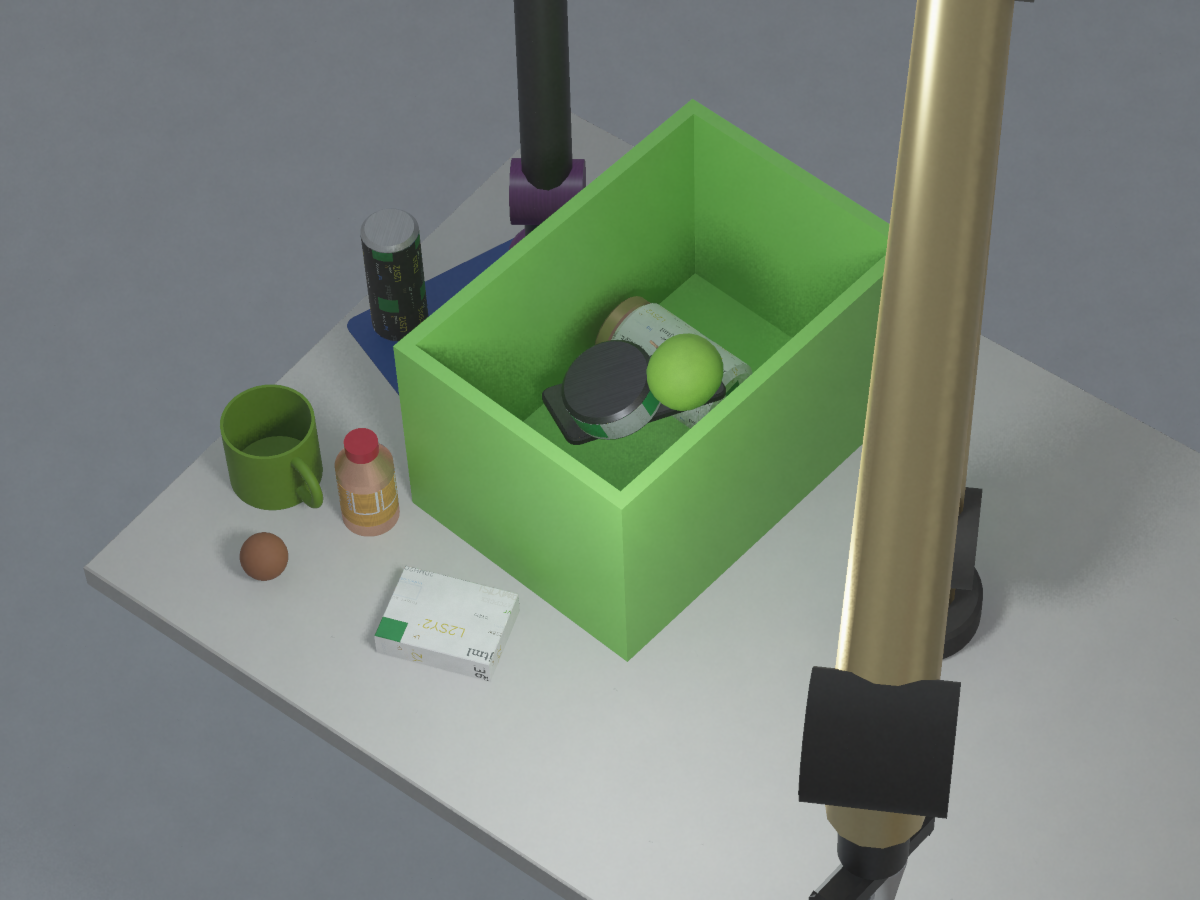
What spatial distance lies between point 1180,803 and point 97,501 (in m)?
1.521

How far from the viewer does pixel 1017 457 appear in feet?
9.709

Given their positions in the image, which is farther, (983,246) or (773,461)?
(773,461)

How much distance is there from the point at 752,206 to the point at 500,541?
38.3 centimetres

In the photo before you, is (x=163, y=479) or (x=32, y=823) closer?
(x=32, y=823)

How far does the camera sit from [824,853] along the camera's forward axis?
2715 mm

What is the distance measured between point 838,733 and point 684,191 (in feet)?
3.386

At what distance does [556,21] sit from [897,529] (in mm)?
896

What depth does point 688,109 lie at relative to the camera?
9.616ft

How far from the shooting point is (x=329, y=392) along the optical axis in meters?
3.028

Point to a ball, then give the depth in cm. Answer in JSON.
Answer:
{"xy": [264, 556], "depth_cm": 286.8}

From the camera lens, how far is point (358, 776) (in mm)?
3560

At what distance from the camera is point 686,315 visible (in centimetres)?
306.8

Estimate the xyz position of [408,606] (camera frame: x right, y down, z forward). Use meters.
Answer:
(-0.165, 0.135, 2.846)

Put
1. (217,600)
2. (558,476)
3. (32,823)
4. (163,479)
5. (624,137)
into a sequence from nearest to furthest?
1. (558,476)
2. (217,600)
3. (32,823)
4. (163,479)
5. (624,137)

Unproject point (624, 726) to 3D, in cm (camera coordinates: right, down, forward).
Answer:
(2.1, 23.5, 279.6)

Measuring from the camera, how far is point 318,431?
3.000 m

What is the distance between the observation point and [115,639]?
12.072 feet
